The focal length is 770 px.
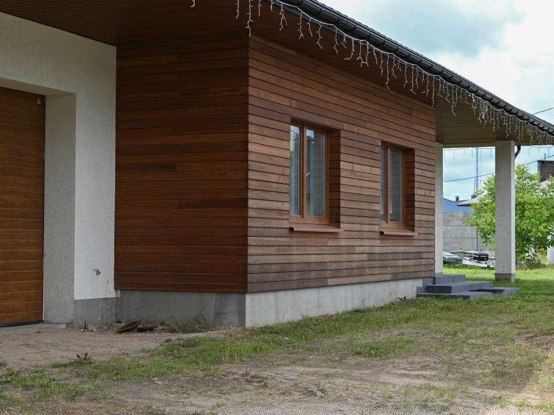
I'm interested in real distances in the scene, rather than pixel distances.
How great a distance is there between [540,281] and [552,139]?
328 centimetres

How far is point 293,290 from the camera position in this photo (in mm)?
9825

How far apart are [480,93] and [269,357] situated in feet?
23.4

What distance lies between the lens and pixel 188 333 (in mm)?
8478

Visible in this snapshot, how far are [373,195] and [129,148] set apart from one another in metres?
4.16

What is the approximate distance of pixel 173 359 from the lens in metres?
6.68

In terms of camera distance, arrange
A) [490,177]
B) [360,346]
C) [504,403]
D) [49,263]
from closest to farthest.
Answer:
[504,403] < [360,346] < [49,263] < [490,177]

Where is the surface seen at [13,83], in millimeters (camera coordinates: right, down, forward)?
(-2882, -1353, 8356)

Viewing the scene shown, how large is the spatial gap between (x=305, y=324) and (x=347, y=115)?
3.41 metres

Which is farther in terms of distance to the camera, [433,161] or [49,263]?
[433,161]

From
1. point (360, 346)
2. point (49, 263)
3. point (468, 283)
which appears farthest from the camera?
point (468, 283)

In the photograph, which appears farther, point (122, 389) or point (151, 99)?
point (151, 99)

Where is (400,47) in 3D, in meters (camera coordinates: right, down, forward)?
(1.58, -2.04, 9.85)

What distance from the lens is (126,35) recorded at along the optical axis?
891 centimetres

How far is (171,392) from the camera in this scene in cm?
531

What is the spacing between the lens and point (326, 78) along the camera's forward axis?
10.6 meters

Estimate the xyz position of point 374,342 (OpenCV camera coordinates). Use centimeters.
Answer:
(97, 135, 767)

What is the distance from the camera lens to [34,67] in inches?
331

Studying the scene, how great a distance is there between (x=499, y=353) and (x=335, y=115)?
184 inches

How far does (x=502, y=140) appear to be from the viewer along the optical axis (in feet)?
56.0

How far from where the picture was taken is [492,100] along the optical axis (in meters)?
12.9

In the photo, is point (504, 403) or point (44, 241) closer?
point (504, 403)

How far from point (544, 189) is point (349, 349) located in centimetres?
1974
